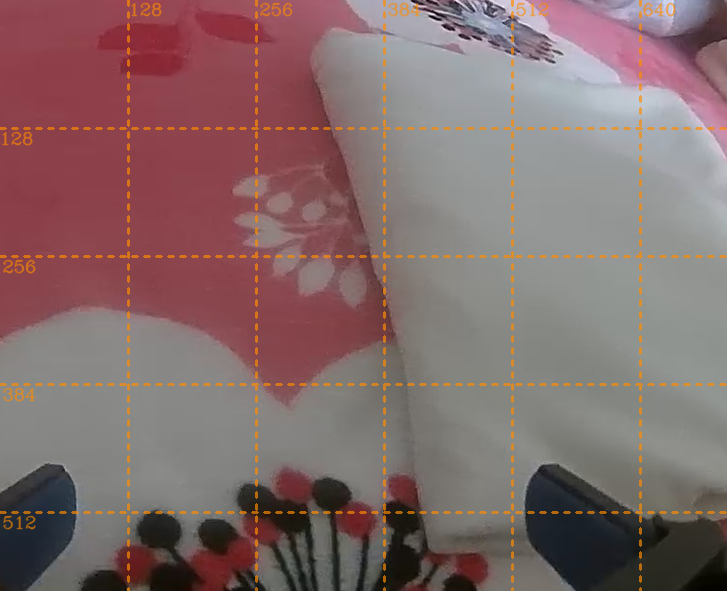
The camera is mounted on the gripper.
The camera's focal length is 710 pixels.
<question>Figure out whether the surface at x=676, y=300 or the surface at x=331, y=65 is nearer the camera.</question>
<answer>the surface at x=676, y=300</answer>
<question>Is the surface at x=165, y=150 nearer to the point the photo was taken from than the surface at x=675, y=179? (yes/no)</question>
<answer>yes</answer>
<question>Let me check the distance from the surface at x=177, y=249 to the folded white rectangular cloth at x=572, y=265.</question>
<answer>roughly 141 mm</answer>
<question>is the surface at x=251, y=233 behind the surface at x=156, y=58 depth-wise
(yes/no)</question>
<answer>no</answer>
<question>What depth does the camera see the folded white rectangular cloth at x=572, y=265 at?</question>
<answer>roughly 252 mm</answer>
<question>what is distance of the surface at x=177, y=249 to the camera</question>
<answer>roughly 241 mm</answer>
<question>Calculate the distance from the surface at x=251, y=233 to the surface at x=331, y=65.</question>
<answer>roughly 133 mm</answer>
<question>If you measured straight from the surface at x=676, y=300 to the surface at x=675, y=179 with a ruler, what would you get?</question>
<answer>roughly 104 mm</answer>
